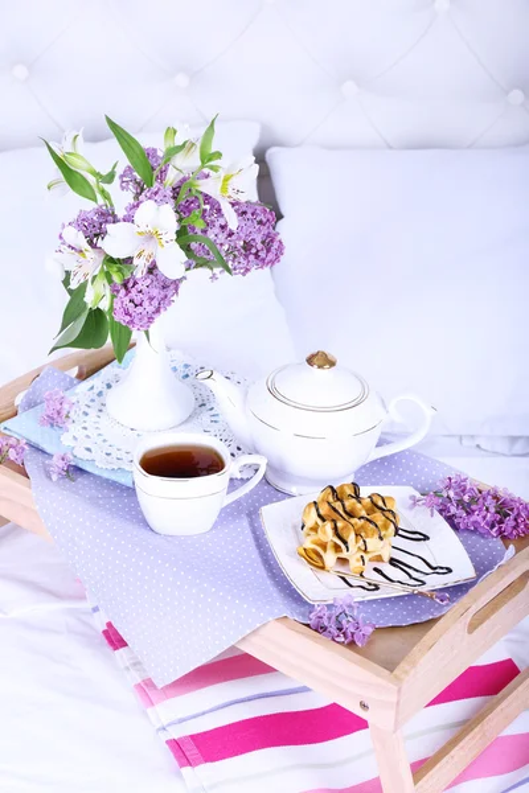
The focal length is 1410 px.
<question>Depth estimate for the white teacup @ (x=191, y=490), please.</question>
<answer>1.18 meters</answer>
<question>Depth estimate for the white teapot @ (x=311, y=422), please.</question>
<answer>1.23 meters</answer>
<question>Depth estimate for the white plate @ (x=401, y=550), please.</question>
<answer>1.21 meters</answer>
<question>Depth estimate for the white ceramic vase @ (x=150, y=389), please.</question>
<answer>1.35 meters</answer>
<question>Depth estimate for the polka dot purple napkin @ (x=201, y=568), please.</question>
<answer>1.19 meters</answer>
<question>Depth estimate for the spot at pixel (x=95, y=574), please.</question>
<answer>1.24 meters</answer>
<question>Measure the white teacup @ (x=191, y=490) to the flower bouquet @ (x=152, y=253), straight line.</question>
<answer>0.20 meters</answer>
